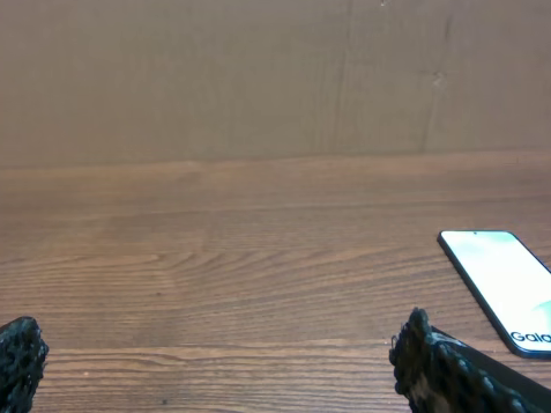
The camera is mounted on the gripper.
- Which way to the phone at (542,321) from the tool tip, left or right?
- right
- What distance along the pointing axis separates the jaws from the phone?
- around 15.5 cm
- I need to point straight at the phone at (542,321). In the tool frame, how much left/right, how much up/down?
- right: 25.1 cm and down: 14.0 cm
